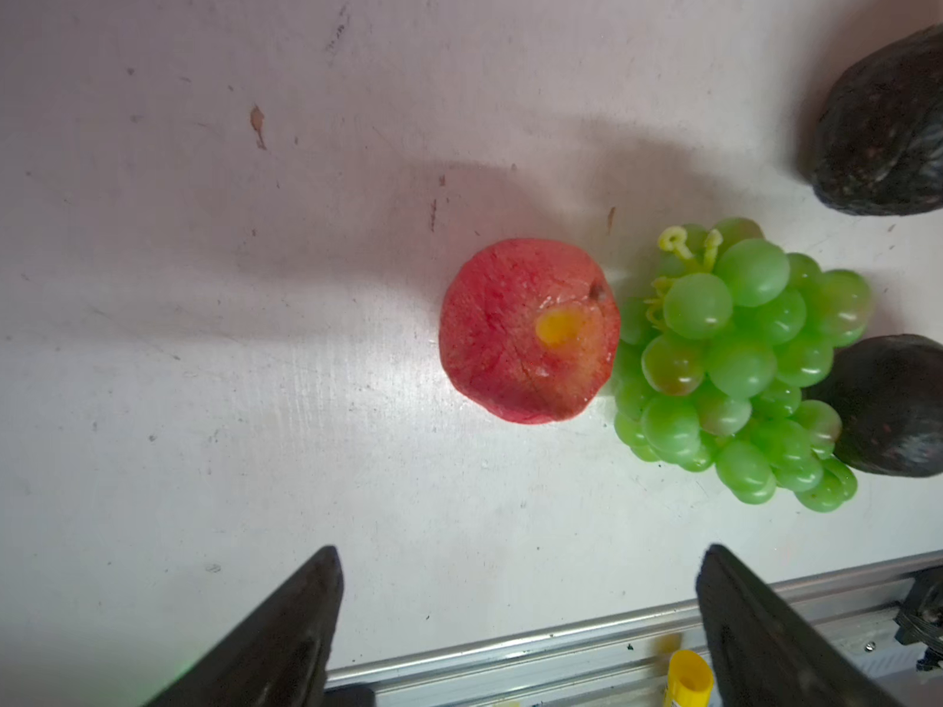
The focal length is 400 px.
Prompt: If the gripper was sweeping leftward in the camera view to line up with the dark avocado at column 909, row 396 and stopped now, which describes its error, stopped short or overshot? Format: JSON
Response: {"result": "overshot"}

Prompt: Which would be the incorrect pick if the instruction was 'take the one on the right in this view', the dark avocado or the red apple? Format: JSON
Response: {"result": "the red apple"}

